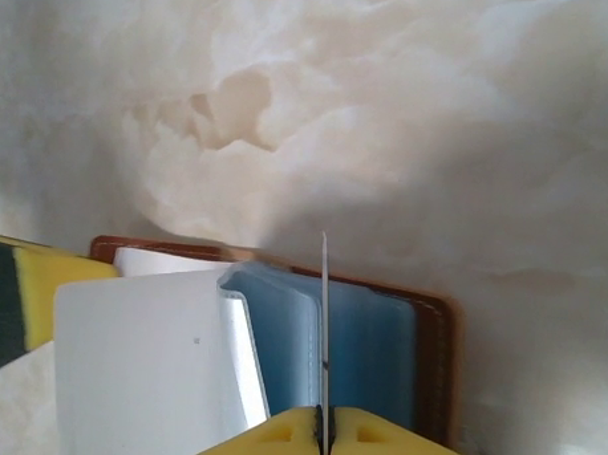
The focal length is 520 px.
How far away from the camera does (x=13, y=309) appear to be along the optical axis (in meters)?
0.17

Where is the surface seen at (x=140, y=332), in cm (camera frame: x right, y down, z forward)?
(-4.7, 3.0, 15.1)

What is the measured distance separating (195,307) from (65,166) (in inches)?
5.64

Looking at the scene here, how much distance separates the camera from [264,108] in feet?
0.58

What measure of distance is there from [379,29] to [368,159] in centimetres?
3.7

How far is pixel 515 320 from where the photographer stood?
12.7 cm

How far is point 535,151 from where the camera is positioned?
0.12 metres

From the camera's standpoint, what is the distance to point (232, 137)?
185 mm

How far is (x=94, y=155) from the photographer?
23.9 cm

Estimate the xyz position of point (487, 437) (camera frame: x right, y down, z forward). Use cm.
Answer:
(4.8, 5.5, 13.2)

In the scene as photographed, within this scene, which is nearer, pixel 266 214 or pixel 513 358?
pixel 513 358

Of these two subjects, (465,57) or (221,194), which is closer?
(465,57)

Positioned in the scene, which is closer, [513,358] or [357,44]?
[513,358]

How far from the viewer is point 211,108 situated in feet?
0.63

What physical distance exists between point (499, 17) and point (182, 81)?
0.12m

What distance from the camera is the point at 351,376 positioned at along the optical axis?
12.3 centimetres

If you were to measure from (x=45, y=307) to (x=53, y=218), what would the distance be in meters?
0.10
